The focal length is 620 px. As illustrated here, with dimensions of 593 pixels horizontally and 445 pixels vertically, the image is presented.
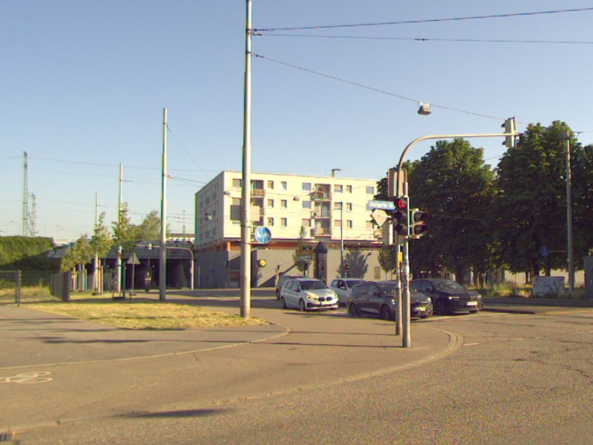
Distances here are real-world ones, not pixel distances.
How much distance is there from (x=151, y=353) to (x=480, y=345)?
21.7ft

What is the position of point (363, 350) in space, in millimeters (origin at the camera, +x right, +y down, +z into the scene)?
(1349, 2446, 12185)

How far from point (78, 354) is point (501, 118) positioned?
13.2 meters

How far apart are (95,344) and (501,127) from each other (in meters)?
12.6

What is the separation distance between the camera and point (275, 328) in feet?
52.8

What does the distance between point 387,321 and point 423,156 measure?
39793 millimetres

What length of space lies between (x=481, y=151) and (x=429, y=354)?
46346mm

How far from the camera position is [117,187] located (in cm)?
5298

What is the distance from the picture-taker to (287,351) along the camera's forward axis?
12.2m

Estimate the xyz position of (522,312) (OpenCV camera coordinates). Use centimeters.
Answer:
(783, 301, 2068)

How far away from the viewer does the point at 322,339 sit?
13716 millimetres

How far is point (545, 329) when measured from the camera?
593 inches

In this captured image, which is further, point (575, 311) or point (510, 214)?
point (510, 214)

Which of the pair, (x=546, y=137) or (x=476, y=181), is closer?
(x=546, y=137)

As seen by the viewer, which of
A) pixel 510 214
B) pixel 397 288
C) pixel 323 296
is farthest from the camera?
pixel 510 214

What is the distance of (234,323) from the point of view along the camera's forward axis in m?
17.7

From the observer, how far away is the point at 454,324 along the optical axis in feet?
56.4

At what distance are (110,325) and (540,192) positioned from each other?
122 ft

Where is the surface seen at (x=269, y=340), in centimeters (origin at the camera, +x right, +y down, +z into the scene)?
(-56, 246, 1354)

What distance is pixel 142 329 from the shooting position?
16.1m

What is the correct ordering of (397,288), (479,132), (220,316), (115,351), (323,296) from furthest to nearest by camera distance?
(323,296)
(220,316)
(479,132)
(397,288)
(115,351)

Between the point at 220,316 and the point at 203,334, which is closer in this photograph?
the point at 203,334

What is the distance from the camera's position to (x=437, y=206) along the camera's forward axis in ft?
174
